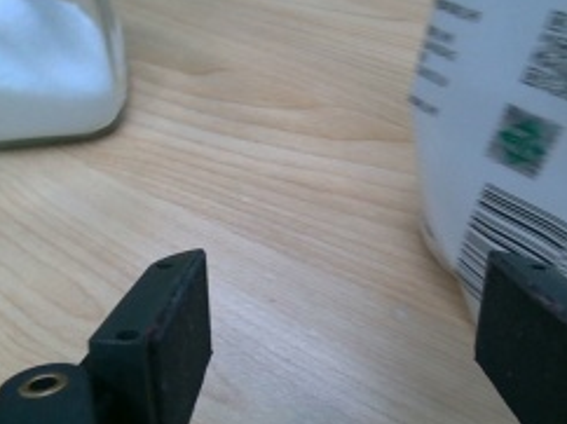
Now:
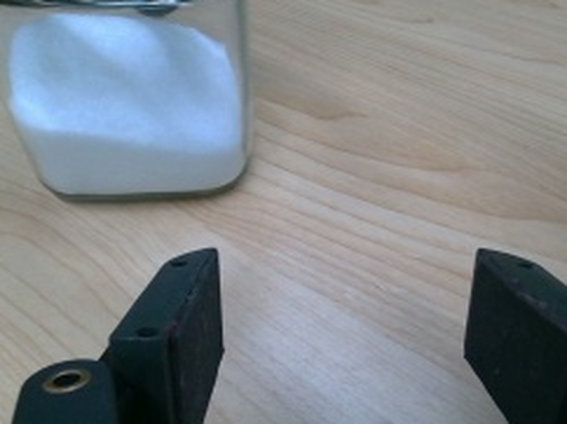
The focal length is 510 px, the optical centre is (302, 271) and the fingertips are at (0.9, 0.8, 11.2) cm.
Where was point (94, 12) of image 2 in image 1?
out of view
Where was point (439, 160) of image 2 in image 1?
[295, 101]
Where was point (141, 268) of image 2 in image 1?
[29, 199]
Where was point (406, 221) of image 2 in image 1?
[261, 148]
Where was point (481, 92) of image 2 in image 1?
[337, 46]
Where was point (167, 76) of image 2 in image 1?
[38, 33]
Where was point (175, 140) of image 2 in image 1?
[49, 88]
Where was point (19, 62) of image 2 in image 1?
out of view
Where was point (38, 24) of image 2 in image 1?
out of view
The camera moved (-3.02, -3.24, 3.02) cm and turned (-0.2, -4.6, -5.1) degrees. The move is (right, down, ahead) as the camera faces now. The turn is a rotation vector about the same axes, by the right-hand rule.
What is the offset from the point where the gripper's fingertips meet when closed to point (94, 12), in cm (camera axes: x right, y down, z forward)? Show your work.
In image 1: out of view, so can't triangulate
Estimated depth ≈ 11.9 cm
Right of the camera = (x − centre x) × depth ÷ focal length = (94 − 302) × 11.9 ÷ 510 = -4.9 cm
Down from the camera = (y − centre y) × depth ÷ focal length = (12 − 271) × 11.9 ÷ 510 = -6.0 cm
Offset = (right, down, depth) − fingertips = (-4.9, -6.0, 11.9) − (0.9, 0.8, 11.2) = (-5.8, -6.8, 0.7) cm
Is that point where the fingertips would close? no
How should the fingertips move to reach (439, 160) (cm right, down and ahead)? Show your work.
In image 1: (295, 101)
Lens distortion: small
With the camera's turn undone = (295, 101) rotated by (0.2, 4.6, 5.1) degrees = (351, 100)
Disparity in x = 351 − 439 = -88 px
Pixels from centre = 351 − 302 = 49 px
Depth = (focal length × move right − pixels from centre × move ahead) ÷ disparity = (510 × (-3.02) − 49 × 3.02) ÷ (-88) = (-1540.2 − 147.98) ÷ (-88) = -1688.18 ÷ (-88) = 19.2 cm
Right of the camera = (x − centre x) × depth ÷ focal length = (439 − 302) × 19.2 ÷ 510 = 5.2 cm
Down from the camera = (y − centre y) × depth ÷ focal length = (160 − 271) × 19.2 ÷ 510 = -4.2 cm
Offset = (right, down, depth) − fingertips = (5.2, -4.2, 19.2) − (0.9, 0.8, 11.2) = (4.3, -5.0, 8.0) cm
Is that point where the fingertips would close? no
